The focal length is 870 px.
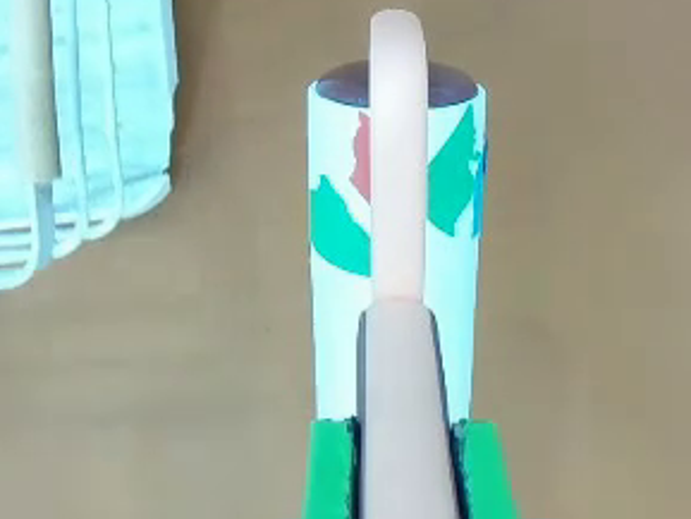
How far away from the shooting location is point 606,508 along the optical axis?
1.354ft

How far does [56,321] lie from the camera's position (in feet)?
1.367

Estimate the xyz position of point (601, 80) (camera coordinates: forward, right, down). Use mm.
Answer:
(370, 113, -80)

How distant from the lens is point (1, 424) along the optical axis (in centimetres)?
43.2

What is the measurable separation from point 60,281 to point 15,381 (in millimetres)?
62

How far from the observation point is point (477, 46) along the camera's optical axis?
0.372m

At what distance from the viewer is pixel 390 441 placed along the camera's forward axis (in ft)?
0.453

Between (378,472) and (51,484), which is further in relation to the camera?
(51,484)

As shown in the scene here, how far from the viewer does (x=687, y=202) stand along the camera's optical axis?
0.379 meters

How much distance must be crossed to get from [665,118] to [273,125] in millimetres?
177

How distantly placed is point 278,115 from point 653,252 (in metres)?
0.183

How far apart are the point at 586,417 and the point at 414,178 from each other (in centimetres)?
27.0

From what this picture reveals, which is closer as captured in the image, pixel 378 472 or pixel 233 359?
pixel 378 472

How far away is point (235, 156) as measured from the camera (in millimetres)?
391

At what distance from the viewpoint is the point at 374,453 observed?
0.446 feet

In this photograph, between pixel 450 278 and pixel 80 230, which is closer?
pixel 450 278

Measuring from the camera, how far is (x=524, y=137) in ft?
1.241

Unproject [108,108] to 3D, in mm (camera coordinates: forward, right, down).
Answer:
(378, -107, -67)

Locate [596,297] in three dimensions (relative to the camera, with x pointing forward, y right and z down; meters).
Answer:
(0.391, 0.116, 0.018)

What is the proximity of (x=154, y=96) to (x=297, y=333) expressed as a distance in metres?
0.127

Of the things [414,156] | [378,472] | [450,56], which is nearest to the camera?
[378,472]

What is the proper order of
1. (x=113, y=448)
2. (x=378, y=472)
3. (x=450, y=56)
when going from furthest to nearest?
(x=113, y=448) > (x=450, y=56) > (x=378, y=472)

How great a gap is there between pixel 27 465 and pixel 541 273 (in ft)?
0.929
